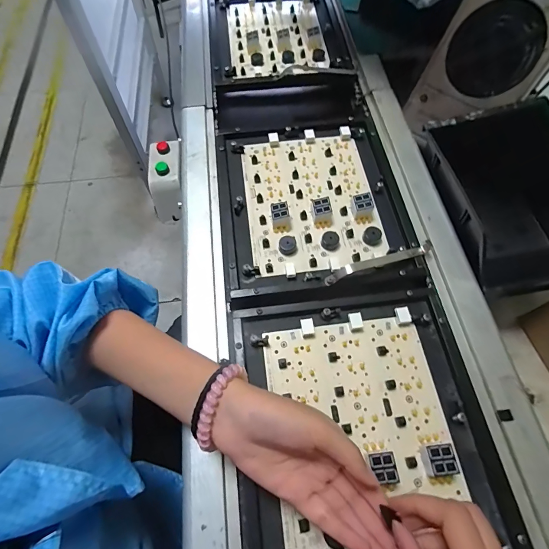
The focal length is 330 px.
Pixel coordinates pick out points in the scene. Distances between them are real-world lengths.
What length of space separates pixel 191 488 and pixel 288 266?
9.33 inches

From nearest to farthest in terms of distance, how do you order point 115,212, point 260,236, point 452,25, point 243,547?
point 243,547 → point 260,236 → point 452,25 → point 115,212

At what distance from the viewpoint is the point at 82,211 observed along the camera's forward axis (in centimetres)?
136.2

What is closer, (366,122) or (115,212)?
(366,122)

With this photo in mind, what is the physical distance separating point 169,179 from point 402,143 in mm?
327

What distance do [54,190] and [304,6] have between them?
1.238 meters

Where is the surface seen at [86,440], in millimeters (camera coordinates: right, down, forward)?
(-152, 134, 268)

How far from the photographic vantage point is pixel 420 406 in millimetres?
328

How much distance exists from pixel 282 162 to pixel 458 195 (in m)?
0.236

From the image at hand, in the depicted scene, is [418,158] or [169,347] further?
[418,158]

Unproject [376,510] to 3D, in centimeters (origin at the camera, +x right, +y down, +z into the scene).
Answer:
(7.8, 18.0, 25.3)

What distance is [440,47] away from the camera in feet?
1.567

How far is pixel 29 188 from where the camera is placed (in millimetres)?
1394

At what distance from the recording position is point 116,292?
0.340 metres

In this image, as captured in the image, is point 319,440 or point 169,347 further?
point 169,347

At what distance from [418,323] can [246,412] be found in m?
0.224

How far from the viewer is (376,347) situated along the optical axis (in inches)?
13.92

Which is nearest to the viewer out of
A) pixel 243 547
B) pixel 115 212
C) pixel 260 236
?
pixel 243 547

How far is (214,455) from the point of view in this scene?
0.301 meters

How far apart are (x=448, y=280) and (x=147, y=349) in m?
0.329

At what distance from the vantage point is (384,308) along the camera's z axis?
1.225ft

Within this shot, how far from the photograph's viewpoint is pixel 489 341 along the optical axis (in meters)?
0.344

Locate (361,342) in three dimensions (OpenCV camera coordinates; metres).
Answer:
(0.094, 0.073, 0.355)
